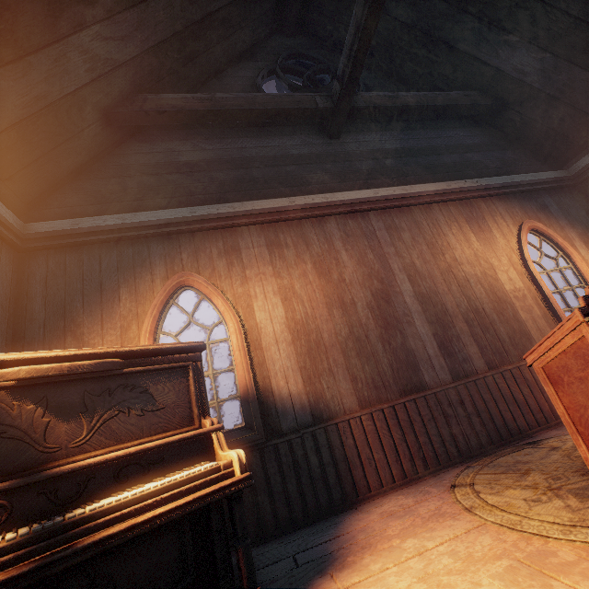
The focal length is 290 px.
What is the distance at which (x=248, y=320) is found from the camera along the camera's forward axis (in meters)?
3.84

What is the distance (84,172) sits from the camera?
438 cm

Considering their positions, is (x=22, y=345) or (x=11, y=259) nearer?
(x=22, y=345)

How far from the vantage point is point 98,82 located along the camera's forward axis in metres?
3.89

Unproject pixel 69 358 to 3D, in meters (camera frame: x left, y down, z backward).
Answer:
(1.54, 0.44, -2.01)

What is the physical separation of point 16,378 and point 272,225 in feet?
11.2

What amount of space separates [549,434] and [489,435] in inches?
26.8

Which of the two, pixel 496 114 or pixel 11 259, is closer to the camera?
pixel 11 259

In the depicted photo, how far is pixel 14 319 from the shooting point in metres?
3.39

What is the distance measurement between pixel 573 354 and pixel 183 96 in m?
5.69

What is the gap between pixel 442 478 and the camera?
320cm

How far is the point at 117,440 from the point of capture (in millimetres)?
1981

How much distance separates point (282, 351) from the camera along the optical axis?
12.3ft

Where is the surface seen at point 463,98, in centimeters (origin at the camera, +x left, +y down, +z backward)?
(-334, -389, -582)

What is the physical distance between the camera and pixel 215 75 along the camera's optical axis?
224 inches

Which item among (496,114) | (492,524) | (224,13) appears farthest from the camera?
(496,114)

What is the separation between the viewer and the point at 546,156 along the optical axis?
639 centimetres

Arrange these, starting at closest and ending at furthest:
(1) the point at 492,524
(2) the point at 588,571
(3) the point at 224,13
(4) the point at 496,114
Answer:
(2) the point at 588,571
(1) the point at 492,524
(3) the point at 224,13
(4) the point at 496,114

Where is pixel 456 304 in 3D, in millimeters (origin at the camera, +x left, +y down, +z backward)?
(-2453, 147, -4473)

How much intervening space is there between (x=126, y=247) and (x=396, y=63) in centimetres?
670

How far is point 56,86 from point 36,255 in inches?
80.0

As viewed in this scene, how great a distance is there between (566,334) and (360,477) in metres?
2.43

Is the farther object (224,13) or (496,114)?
(496,114)
